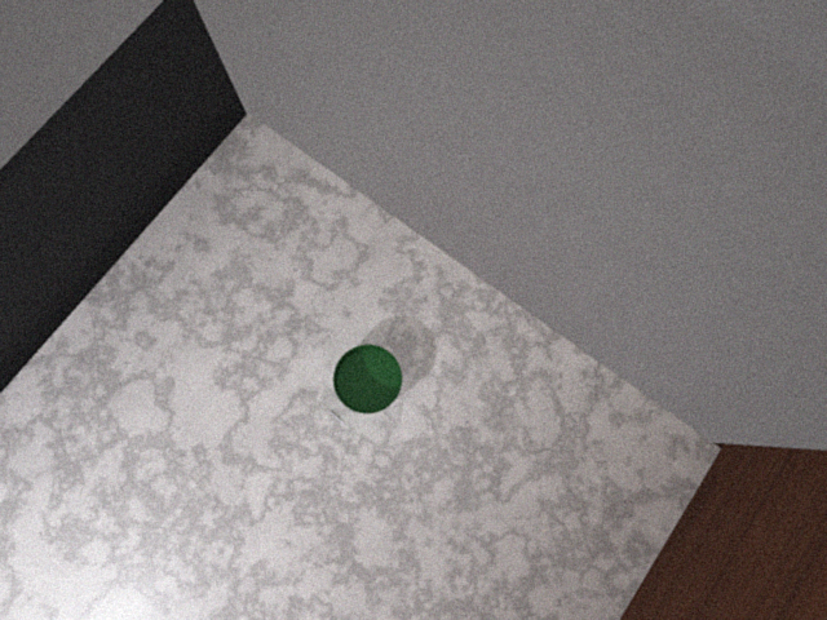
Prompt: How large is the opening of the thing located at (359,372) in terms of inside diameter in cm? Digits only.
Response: 11.1

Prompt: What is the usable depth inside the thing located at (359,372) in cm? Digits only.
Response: 3.8

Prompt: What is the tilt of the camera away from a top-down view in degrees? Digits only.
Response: 11

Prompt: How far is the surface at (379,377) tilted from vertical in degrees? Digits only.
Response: 90

